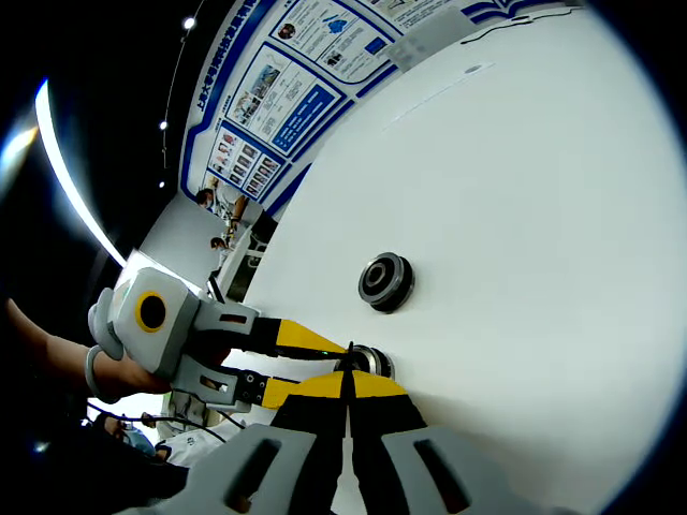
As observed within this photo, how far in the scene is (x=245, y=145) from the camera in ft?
8.174

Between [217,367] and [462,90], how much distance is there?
0.465 metres

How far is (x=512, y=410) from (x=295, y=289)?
11.75 inches

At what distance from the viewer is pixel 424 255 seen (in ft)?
0.544

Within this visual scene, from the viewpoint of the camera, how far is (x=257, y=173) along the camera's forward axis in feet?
9.528

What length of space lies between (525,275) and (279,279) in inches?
15.05

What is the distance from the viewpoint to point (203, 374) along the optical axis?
4.90 inches

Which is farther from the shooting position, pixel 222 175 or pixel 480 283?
pixel 222 175

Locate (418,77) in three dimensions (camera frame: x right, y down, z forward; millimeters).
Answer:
(214, -571, 491)

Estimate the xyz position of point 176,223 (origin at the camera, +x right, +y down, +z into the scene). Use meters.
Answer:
(-3.362, -0.818, 3.489)

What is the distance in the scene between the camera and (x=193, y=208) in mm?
3684

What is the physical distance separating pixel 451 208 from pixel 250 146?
10.153ft

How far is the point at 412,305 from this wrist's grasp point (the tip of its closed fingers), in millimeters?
59

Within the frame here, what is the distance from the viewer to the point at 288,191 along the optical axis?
311.6cm

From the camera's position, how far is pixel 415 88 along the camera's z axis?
17.01 inches

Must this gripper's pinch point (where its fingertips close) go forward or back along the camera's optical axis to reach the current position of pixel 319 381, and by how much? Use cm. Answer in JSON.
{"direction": "back", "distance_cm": 3.1}

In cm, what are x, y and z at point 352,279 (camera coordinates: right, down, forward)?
(0.5, 1.4, 22.5)

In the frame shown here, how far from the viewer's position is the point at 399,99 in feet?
1.558

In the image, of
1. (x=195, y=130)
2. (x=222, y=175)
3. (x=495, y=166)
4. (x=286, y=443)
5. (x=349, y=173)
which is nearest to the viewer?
(x=286, y=443)

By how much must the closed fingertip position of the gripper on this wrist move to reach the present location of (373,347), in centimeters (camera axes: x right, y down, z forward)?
(1.4, -0.2, 3.3)

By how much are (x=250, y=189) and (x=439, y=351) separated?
3.706m

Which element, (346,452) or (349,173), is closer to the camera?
(346,452)

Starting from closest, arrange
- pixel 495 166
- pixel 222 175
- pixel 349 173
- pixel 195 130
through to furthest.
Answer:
pixel 495 166
pixel 349 173
pixel 195 130
pixel 222 175

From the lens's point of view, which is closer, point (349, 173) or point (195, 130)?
point (349, 173)

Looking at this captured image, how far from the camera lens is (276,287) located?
401mm

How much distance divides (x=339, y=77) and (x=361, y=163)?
1.969 metres

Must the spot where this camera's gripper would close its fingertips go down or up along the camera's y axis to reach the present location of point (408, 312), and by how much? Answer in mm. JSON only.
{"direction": "up", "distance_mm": 29}
